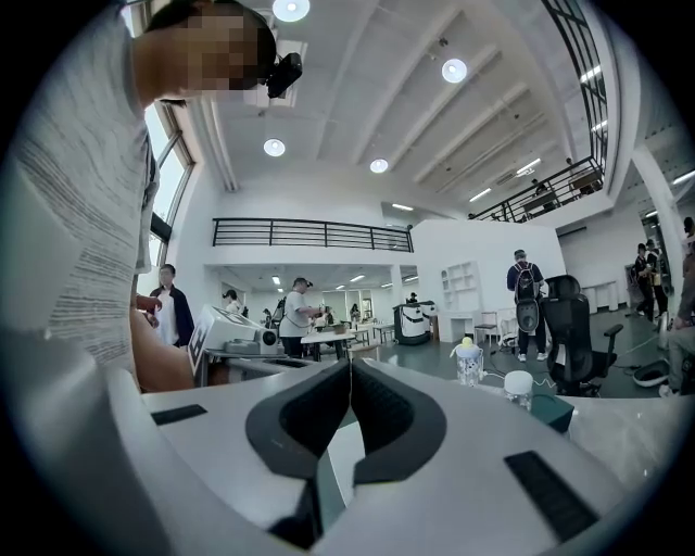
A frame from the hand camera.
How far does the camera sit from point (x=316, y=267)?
4541mm.
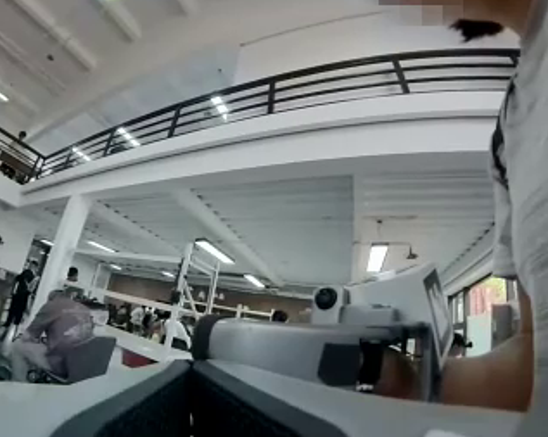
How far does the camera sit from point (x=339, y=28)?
3145mm.
